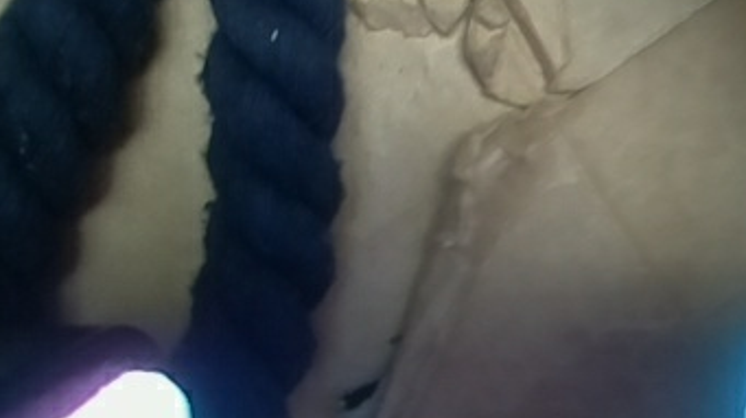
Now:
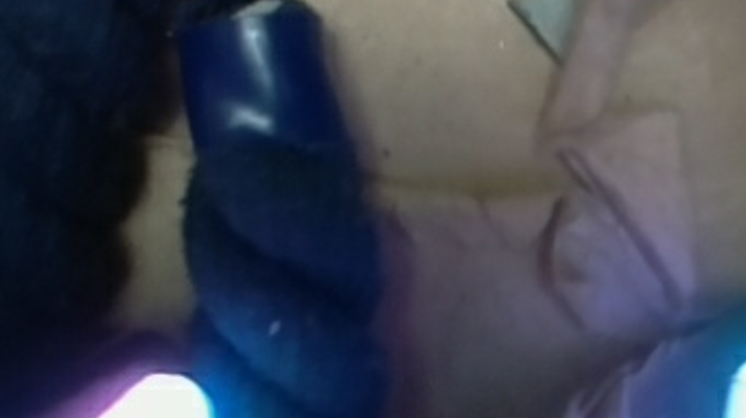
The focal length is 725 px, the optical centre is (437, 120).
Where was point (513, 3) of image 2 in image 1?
out of view
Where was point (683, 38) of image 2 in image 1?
out of view
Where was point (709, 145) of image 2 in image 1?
out of view
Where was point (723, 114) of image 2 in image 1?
out of view
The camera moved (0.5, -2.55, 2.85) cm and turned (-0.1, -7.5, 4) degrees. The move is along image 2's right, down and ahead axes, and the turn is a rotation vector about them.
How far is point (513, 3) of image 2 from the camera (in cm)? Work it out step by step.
In image 1: out of view, so can't triangulate
Estimated depth ≈ 7.1 cm
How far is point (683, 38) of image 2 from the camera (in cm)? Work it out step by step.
In image 1: out of view, so can't triangulate
Estimated depth ≈ 6.9 cm
